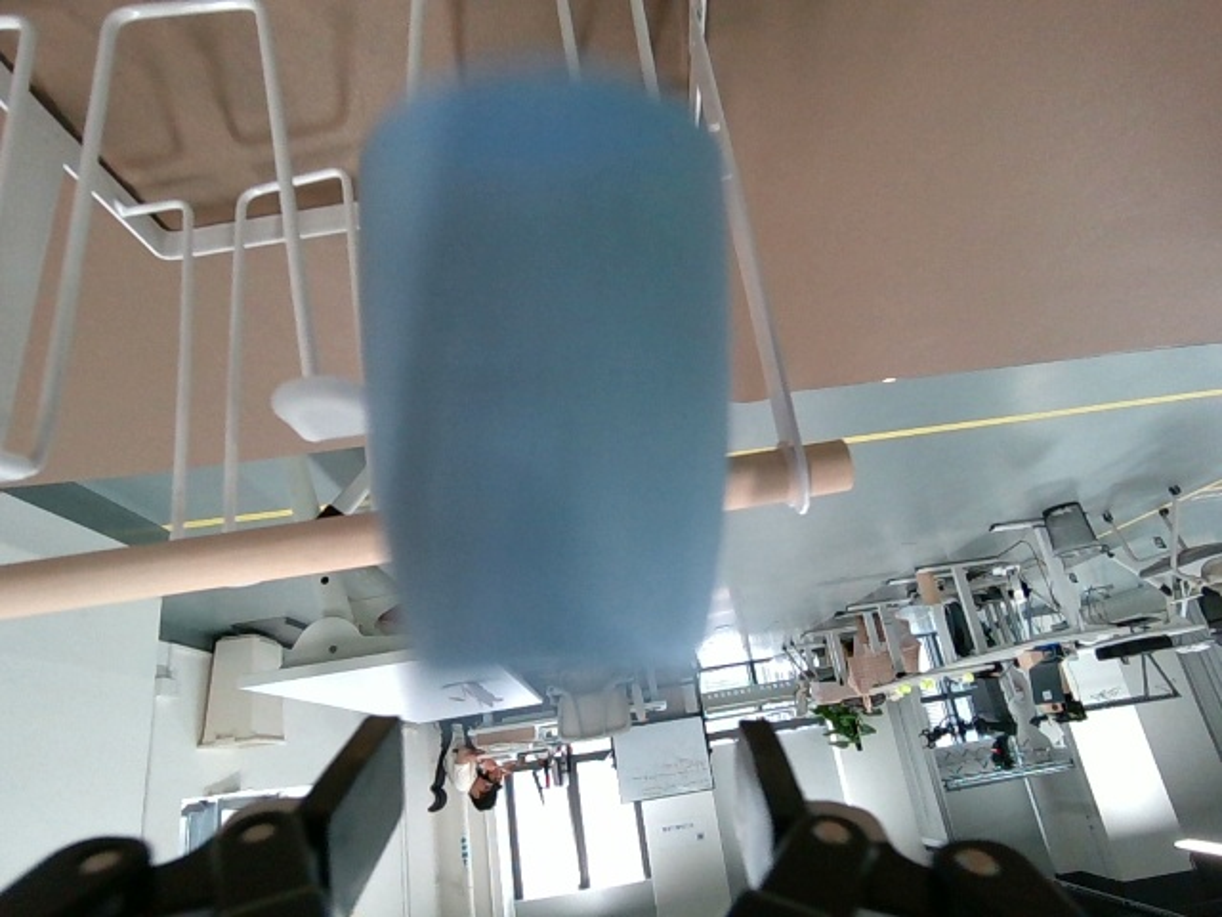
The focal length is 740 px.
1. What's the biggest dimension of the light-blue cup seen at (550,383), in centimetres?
~9.8 cm.
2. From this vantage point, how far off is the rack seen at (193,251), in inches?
~11.7 in.
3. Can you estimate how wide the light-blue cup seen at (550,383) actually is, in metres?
~0.060 m.
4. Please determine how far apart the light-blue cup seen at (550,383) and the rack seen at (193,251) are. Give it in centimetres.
~25.2 cm.
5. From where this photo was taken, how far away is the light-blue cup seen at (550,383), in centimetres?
~11.7 cm.
